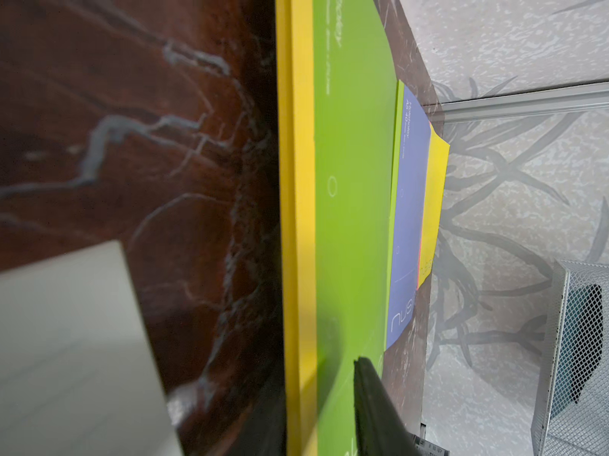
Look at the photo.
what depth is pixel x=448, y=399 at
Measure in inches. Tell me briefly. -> Pixel x=448, y=399 sits about 24.0 inches away.
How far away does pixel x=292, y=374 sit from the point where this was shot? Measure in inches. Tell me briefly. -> 2.7 inches.
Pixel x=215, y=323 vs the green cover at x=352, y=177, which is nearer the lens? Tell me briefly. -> Pretty sure it's pixel x=215, y=323.
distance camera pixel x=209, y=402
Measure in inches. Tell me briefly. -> The depth is 3.2 inches.
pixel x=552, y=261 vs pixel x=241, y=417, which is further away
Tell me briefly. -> Pixel x=552, y=261 is deeper.
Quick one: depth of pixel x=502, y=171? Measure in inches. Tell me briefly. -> Its depth is about 19.7 inches.
